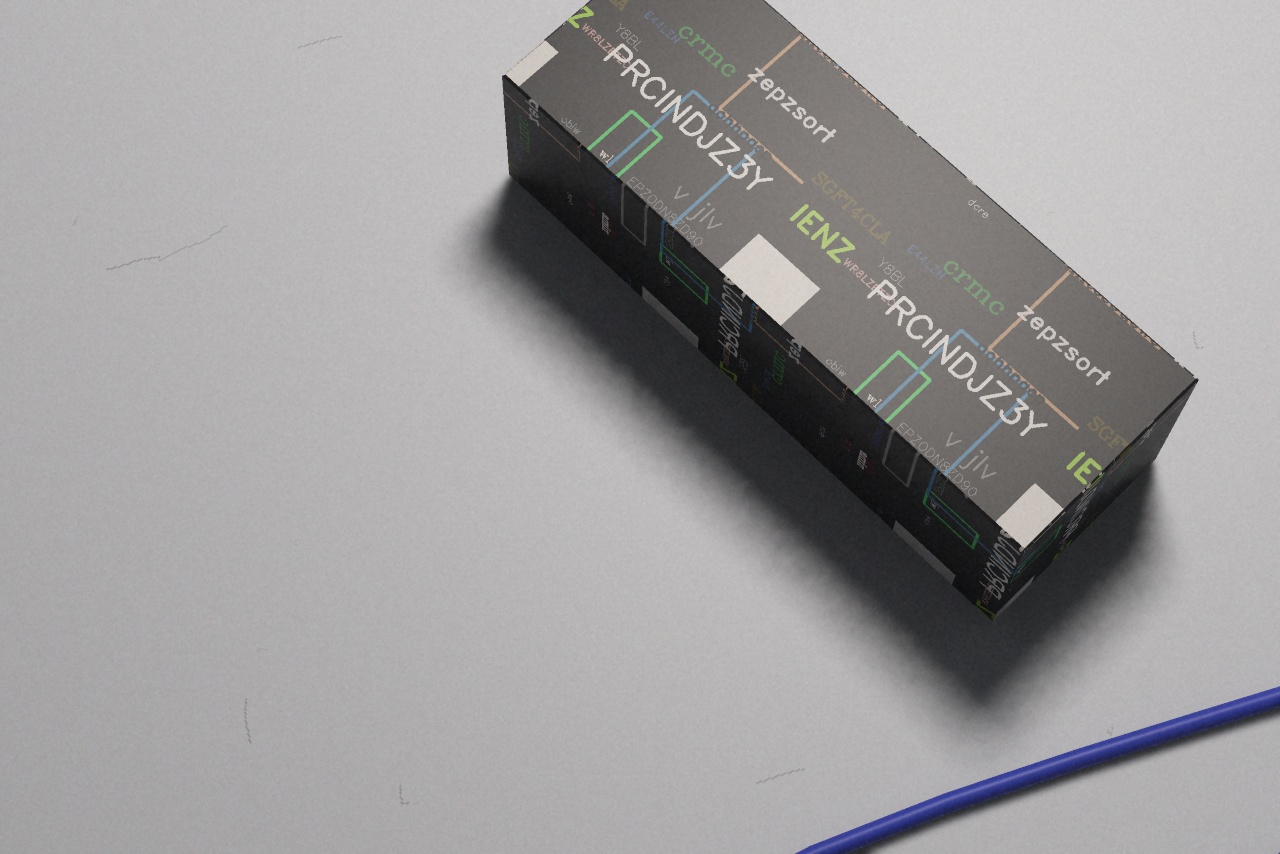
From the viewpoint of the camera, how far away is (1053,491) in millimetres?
735

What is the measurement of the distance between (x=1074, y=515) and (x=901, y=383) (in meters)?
0.06

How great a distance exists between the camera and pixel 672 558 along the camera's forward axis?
0.80 meters

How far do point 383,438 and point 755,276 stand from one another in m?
0.13

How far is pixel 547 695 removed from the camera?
0.78 m

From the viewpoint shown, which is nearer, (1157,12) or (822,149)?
(822,149)

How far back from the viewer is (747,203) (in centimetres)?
76.6

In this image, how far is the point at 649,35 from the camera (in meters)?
0.79

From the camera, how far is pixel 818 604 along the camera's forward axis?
0.79 m

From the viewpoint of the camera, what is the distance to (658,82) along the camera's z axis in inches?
30.68

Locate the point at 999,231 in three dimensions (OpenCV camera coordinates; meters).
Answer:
(0.102, -0.055, 0.763)

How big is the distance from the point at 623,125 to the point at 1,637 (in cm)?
23.4

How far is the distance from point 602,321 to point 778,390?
6.6 cm

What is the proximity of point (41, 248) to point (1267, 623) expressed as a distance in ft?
1.27

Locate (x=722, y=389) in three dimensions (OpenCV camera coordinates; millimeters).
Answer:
(25, -11, 815)

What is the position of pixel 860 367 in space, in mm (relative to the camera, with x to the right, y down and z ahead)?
(61, -17, 748)

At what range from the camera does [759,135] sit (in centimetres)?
77.3

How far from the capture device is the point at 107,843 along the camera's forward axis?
2.502ft

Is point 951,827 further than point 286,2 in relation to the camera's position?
No

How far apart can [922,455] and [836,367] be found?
0.114 feet

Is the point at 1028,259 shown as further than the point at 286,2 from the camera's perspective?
No
